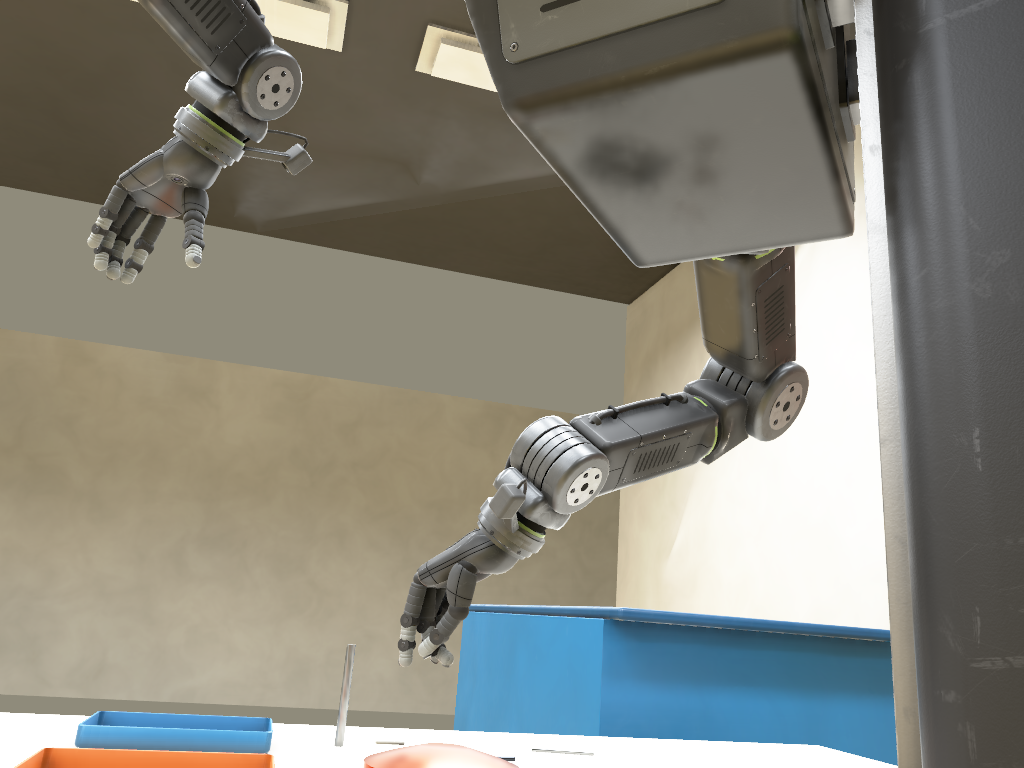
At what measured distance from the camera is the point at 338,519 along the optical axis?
8.00m

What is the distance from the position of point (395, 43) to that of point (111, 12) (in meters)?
1.18

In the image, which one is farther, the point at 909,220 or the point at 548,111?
the point at 548,111

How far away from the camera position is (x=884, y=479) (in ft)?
1.04

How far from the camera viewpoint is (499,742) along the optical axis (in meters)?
1.22

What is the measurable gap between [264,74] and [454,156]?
357.8 centimetres

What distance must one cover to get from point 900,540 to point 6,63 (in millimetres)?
4485

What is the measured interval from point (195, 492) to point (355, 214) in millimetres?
4059

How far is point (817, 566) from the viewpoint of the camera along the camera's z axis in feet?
11.20

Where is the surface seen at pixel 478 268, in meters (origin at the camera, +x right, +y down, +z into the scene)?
(-0.230, -0.792, 5.500)

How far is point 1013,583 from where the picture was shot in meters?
0.25

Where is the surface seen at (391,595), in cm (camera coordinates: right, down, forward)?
(-119.6, 209.9, 796.2)

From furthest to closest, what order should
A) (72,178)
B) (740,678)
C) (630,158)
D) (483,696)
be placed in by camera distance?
(72,178)
(483,696)
(740,678)
(630,158)

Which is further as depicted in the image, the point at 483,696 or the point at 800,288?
the point at 800,288

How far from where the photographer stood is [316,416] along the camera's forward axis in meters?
8.19

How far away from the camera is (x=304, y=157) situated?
798mm

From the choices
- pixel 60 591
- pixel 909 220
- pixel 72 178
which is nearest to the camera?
pixel 909 220

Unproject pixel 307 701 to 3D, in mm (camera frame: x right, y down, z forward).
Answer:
(-1913, 2970, 7507)

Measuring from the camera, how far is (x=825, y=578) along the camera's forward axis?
335.2cm

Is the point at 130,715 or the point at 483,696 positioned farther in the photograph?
the point at 483,696

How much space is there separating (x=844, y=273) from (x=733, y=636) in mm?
2309

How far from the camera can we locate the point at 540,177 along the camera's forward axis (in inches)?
169.84

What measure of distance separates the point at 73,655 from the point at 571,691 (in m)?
6.86
